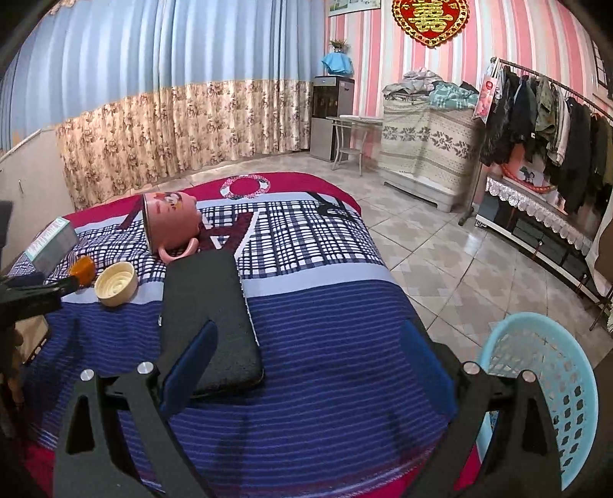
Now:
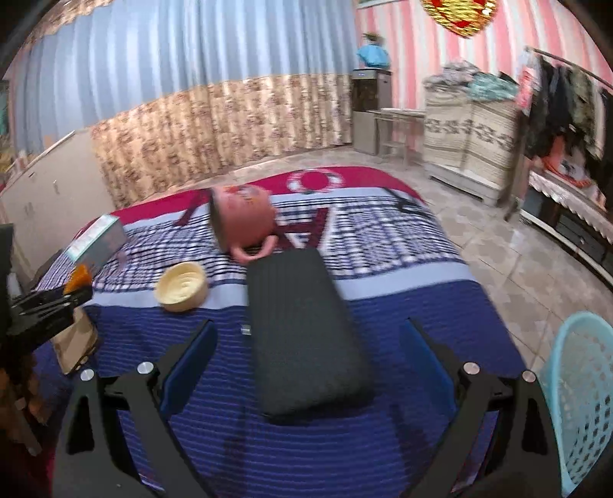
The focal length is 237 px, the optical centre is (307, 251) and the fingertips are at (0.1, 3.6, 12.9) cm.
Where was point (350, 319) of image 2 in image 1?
[249, 315]
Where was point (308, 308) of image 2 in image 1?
[210, 303]
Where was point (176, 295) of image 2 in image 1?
[111, 292]
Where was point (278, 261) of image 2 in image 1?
[193, 261]
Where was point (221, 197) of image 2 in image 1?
[150, 202]
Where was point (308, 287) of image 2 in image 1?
[214, 284]
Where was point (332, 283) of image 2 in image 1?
[240, 282]
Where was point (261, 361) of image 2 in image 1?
[167, 347]
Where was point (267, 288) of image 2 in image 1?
[179, 285]
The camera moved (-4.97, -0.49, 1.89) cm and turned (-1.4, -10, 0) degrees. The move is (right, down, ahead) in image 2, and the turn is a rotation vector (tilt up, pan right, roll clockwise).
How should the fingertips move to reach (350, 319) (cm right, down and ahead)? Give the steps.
Match in image 1: (249, 315)
Lens distortion: too large to triangulate
Estimated depth ≈ 17.0 cm
Right of the camera ≈ 3.2 cm
Down from the camera ≈ 5.1 cm
Offset = (right, down, depth) - fingertips = (3.2, 5.1, 17.0) - (0.1, 3.6, 12.9) = (3.1, 1.5, 4.1) cm
Between the fingers? no
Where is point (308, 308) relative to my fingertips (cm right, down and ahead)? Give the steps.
Match in image 1: (210, 303)
Lens distortion: too large to triangulate
Estimated depth ≈ 18.0 cm
Right of the camera ≈ 0.1 cm
Down from the camera ≈ 4.5 cm
Offset = (right, down, depth) - fingertips = (0.1, 4.5, 18.0) - (0.1, 3.6, 12.9) = (0.0, 0.9, 5.1) cm
Between the fingers? no
